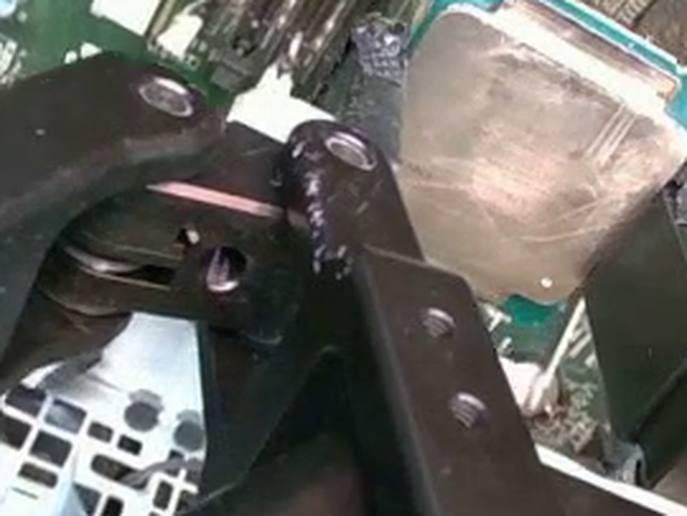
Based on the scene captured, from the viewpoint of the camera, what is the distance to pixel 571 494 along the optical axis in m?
0.085

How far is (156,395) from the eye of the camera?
0.331 metres

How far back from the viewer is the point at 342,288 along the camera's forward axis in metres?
0.091

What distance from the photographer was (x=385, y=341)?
0.082 metres

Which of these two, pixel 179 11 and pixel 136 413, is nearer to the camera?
pixel 179 11

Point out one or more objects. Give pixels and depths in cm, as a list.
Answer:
- cpu (535, 148): 14.2 cm

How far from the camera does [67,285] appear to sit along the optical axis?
0.100 m

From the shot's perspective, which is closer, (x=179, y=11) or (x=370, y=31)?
(x=370, y=31)

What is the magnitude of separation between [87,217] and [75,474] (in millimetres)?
230

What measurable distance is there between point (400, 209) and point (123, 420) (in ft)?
0.797

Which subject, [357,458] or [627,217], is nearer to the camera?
[357,458]

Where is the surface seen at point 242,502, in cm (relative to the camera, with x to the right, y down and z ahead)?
(-0.7, 1.7, 7.2)

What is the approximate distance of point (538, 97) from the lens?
138 millimetres

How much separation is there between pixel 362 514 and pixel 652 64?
88mm

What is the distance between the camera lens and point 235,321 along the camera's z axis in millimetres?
110

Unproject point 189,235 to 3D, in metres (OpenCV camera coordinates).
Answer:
(-0.016, -0.002, 0.106)

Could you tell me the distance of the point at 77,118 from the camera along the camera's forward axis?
3.79 inches

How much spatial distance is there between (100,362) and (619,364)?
8.66 inches
